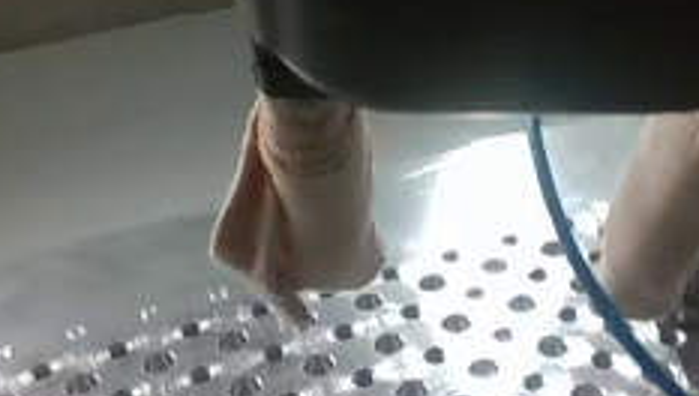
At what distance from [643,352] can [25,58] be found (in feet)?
7.961

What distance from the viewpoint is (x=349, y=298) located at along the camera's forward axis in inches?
10.59

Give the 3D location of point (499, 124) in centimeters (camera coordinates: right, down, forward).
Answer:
(5.8, -2.8, 34.7)

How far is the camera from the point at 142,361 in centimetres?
25.8

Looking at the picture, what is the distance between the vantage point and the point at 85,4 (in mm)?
2486

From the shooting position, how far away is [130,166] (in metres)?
1.900

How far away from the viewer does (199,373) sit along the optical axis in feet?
0.829

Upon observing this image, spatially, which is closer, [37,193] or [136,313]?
[136,313]

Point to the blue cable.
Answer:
[592, 298]

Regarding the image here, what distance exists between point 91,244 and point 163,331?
0.192 feet

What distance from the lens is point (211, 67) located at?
7.458ft

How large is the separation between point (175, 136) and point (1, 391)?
176.0cm

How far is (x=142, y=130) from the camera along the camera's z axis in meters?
2.030

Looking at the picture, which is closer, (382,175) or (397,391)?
(397,391)

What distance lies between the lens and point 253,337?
260mm

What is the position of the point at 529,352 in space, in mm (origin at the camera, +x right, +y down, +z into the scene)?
(48, 41, 240)

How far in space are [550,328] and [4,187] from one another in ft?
5.907

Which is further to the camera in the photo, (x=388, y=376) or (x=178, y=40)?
(x=178, y=40)
